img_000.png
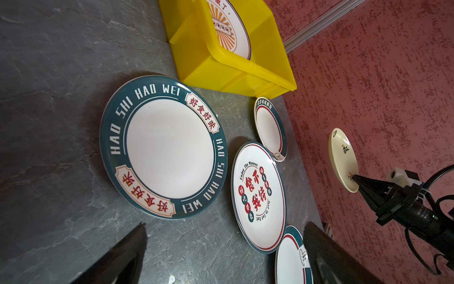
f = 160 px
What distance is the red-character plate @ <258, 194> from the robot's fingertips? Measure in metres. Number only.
0.267
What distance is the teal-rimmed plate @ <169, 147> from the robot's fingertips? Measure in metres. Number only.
0.152
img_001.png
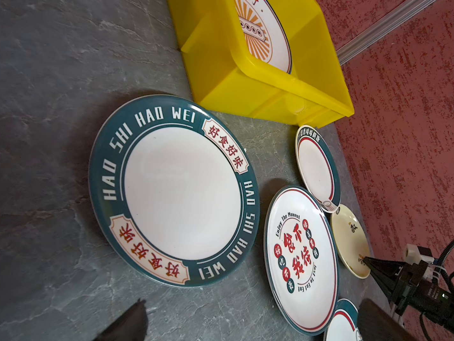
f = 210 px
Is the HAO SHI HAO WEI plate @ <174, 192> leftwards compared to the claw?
yes
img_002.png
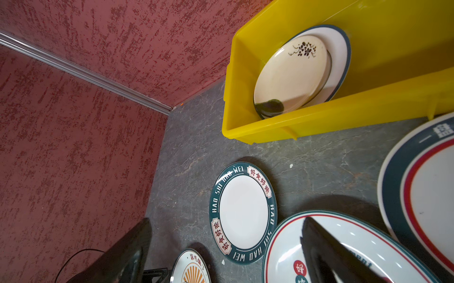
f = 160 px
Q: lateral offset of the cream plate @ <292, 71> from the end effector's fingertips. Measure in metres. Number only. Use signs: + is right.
0.133
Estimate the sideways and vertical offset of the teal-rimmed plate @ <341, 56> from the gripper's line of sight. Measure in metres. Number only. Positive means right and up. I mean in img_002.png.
[0.172, 0.085]
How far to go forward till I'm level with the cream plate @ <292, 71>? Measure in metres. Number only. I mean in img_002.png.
0.278
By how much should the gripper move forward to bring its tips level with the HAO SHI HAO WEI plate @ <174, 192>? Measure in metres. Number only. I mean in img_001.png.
0.128
